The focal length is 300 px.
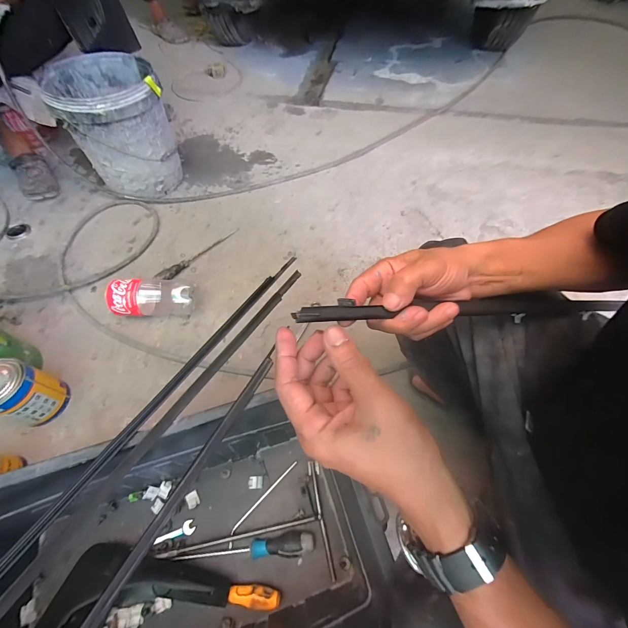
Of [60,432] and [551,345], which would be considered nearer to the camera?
[551,345]

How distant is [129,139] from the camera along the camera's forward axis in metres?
0.858

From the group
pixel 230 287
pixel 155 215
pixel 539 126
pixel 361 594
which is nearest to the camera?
pixel 361 594

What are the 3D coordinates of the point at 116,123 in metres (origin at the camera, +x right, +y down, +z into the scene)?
(-0.531, -0.513, 0.811)

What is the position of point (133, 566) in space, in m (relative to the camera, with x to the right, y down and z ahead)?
(-0.201, 0.281, 0.335)

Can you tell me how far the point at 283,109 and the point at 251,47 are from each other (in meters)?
0.638

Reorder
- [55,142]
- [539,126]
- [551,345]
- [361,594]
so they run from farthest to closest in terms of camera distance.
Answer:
[539,126] → [55,142] → [361,594] → [551,345]

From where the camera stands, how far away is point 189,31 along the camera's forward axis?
1.714 meters

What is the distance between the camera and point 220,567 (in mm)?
505

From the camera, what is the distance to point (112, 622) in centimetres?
47.2

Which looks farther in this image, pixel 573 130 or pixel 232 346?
pixel 573 130

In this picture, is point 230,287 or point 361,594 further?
point 230,287

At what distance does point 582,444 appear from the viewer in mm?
328

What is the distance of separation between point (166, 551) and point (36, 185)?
1176mm

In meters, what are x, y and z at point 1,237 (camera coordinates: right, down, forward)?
(-0.947, -0.233, 0.914)

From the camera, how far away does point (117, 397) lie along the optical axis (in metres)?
0.692

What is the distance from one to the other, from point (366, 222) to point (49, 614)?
109.3 centimetres

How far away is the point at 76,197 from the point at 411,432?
1.297 m

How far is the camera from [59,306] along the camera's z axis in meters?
0.806

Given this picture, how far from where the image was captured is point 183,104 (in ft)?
4.371

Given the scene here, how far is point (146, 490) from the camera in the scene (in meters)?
0.563

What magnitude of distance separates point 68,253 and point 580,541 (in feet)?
4.043

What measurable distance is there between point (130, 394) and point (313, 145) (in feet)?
3.652
